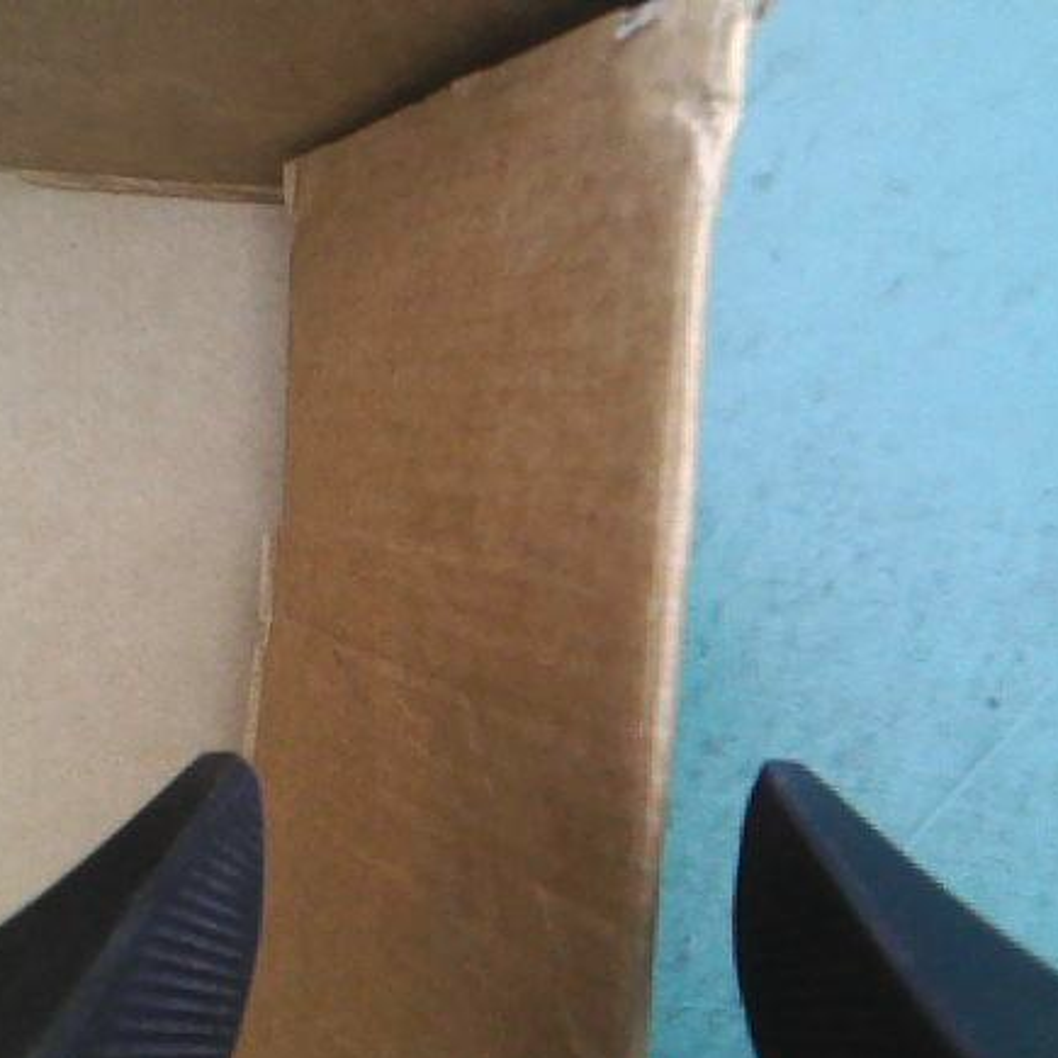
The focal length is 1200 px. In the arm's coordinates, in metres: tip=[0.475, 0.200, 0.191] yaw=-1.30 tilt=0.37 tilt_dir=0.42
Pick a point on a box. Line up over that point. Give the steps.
Box: at (290, 463)
Spot straight below the gripper: (501, 827)
Error right in the image ≈ -0.039 m
Error up in the image ≈ 0.043 m
Image right, in the arm's axes = (cos(yaw), sin(yaw)) = (cos(-1.30), sin(-1.30)) = (0.267, -0.964)
Image up, in the arm's axes = (-sin(yaw), cos(yaw)) = (0.964, 0.267)
Move = error right × image right + error up × image up = -0.039 × (0.267, -0.964) + 0.043 × (0.964, 0.267) = (0.031, 0.049) m
New position = tip + move = (0.475, 0.200) + (0.031, 0.049) = (0.506, 0.249) m
Length of the move = √(0.031² + 0.049²) = 0.058 m
Lined up before moving (within 0.02 m)? 0.058 ≥ 0.02, so no
